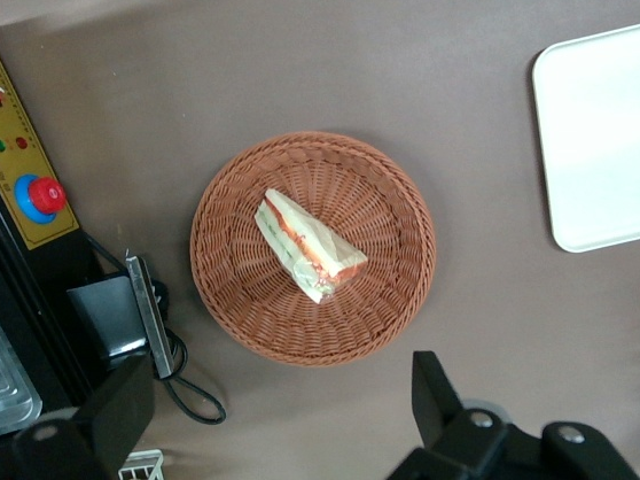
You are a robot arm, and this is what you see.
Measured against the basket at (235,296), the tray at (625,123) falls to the right in the image.
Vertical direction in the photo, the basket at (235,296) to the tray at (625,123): up.
